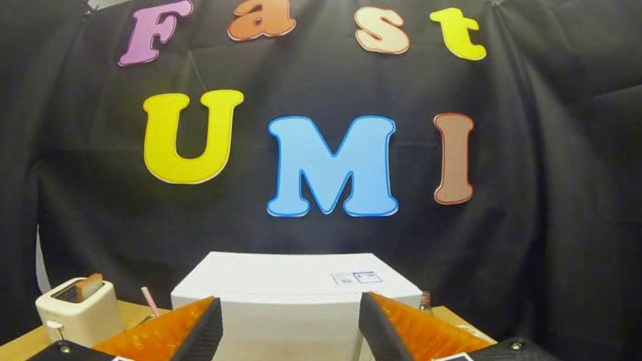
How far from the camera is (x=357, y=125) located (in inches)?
30.71

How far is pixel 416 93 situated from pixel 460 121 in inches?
6.61

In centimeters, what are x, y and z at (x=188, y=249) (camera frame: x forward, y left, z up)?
(72.6, 36.0, -21.8)

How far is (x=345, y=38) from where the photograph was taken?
2.716 ft

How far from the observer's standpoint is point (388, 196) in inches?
30.15

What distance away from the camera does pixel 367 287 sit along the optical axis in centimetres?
46.7

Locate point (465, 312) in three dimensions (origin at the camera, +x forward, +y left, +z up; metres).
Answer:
(0.791, -0.487, -0.487)

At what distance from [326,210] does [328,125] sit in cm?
25.9

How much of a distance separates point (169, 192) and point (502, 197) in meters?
0.999

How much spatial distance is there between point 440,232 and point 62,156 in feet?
4.025

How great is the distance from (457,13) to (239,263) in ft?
4.069

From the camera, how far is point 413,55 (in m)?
0.839

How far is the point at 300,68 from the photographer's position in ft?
2.618

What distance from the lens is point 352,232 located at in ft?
2.465

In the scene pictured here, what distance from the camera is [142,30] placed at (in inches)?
30.46

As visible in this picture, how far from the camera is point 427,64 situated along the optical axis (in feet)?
2.749

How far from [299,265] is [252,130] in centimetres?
42.3

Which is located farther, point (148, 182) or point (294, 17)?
point (294, 17)

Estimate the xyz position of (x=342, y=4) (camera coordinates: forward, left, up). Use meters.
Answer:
(0.853, -0.093, 0.701)

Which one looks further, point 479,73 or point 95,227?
point 479,73
